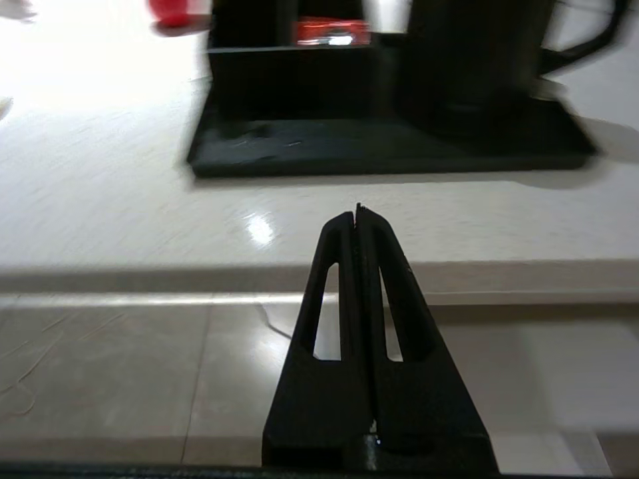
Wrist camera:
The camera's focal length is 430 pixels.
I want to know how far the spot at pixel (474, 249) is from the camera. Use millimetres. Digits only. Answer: 298
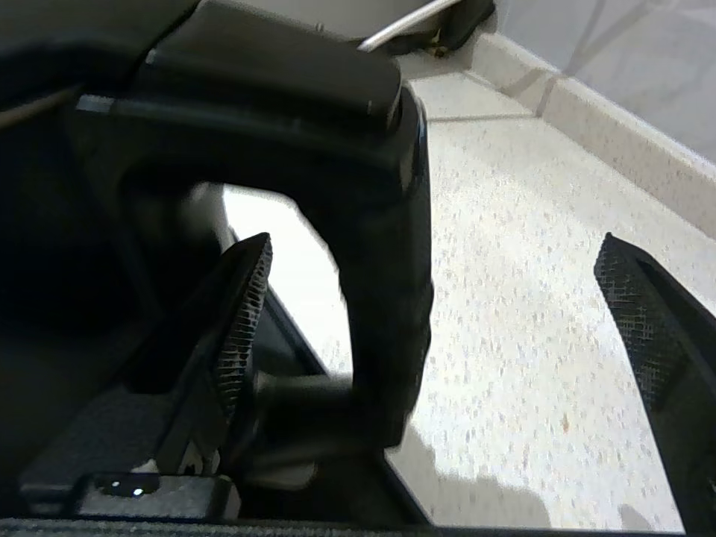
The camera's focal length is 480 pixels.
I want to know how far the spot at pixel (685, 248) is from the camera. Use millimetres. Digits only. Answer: 365
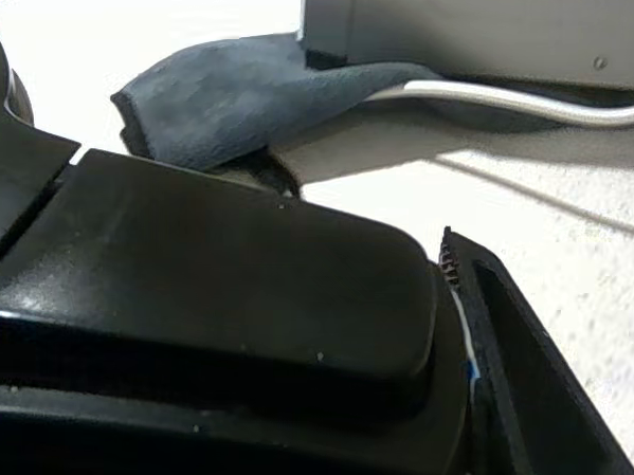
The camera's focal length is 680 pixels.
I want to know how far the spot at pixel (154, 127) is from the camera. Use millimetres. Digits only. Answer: 346
